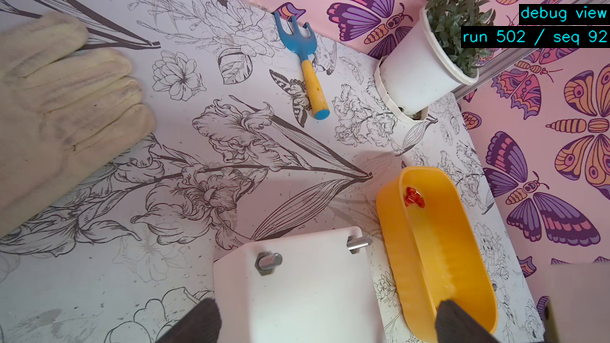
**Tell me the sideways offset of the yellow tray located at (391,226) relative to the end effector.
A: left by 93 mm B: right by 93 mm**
B

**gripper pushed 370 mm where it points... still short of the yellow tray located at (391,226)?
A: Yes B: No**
B

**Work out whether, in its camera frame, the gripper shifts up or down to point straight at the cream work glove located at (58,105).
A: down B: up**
B

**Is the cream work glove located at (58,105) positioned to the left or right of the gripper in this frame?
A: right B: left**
B

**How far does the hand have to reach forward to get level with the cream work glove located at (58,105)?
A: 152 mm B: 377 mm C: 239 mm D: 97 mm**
A

